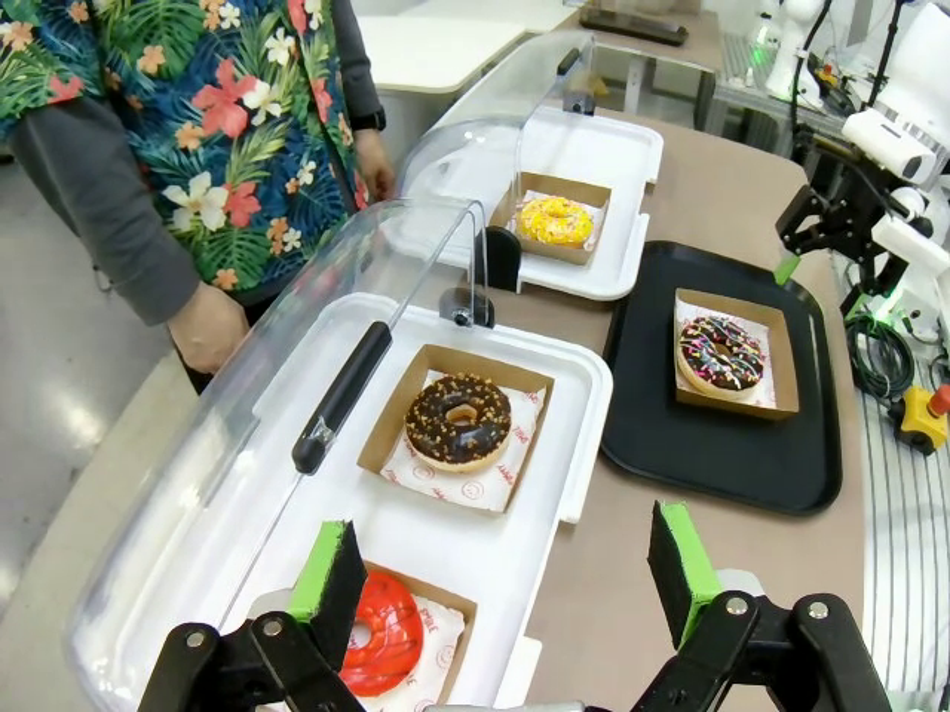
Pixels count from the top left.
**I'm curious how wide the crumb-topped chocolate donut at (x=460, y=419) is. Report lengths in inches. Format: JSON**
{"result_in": 3.6}

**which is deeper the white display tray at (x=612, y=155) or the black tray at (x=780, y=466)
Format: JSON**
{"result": "white display tray"}

